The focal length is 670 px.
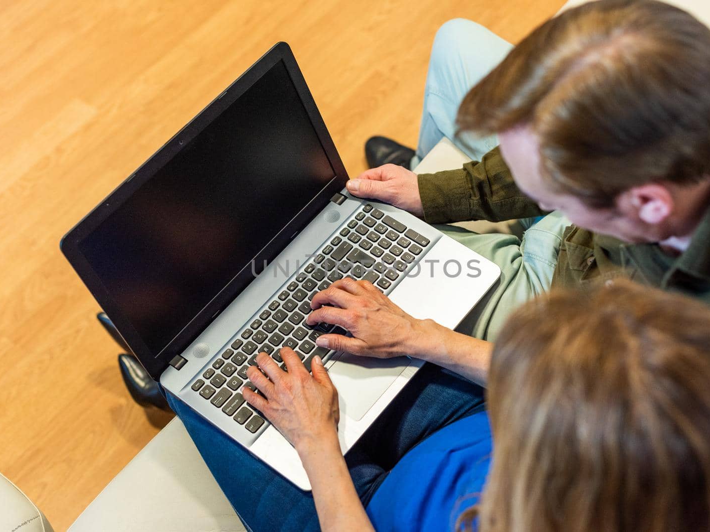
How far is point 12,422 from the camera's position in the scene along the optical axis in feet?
4.52

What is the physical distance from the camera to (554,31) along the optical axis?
623 mm

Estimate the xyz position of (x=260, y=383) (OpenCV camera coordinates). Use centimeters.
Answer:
(-12, 15, 88)

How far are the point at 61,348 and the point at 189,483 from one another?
0.60m

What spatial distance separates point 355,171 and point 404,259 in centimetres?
66

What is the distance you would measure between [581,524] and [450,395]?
18.2 inches

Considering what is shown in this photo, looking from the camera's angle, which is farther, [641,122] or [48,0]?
[48,0]

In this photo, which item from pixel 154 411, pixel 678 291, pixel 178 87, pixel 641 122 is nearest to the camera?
pixel 641 122

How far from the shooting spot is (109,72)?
1724 mm

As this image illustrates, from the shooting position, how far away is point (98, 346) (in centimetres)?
145

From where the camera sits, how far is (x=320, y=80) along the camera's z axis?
170 cm

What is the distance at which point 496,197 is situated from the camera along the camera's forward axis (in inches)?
39.9

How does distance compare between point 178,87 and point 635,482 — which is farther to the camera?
point 178,87

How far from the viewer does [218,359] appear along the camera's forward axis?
0.92m

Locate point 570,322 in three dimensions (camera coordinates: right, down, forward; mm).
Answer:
(161, 42, 499)

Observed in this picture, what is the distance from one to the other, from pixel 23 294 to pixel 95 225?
854mm

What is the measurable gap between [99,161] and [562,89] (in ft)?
4.28

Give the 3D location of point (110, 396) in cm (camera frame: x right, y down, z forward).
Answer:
(-51, 27, 141)

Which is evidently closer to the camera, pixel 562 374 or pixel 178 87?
pixel 562 374

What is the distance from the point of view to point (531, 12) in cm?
176

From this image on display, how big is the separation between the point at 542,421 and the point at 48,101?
5.27 ft

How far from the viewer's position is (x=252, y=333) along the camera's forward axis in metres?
0.94

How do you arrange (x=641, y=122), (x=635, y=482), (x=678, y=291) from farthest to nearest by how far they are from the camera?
(x=678, y=291), (x=641, y=122), (x=635, y=482)
